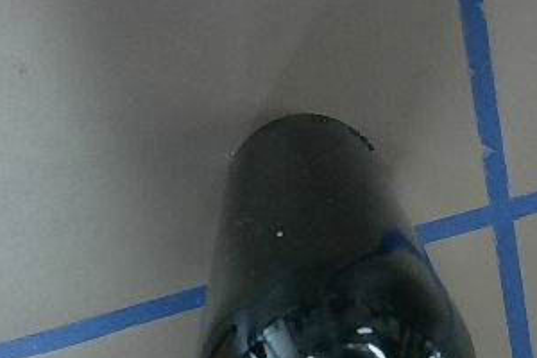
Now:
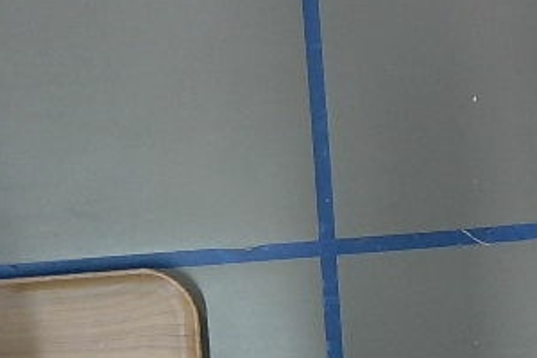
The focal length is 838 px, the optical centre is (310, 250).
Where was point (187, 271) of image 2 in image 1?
out of view
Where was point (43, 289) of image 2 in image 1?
out of view
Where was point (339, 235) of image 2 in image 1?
out of view
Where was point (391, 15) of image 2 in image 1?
out of view
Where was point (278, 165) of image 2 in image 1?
out of view
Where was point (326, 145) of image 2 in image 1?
out of view
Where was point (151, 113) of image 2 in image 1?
out of view
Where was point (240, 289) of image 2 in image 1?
out of view
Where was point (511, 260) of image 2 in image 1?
out of view
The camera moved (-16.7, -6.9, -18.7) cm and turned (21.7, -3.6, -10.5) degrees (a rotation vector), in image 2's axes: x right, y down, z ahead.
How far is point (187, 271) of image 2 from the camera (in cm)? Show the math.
Match in image 1: out of view, so can't triangulate
Depth ≈ 51.0 cm
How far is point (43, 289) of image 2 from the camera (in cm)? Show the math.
Match in image 1: out of view, so can't triangulate
Depth ≈ 50.7 cm
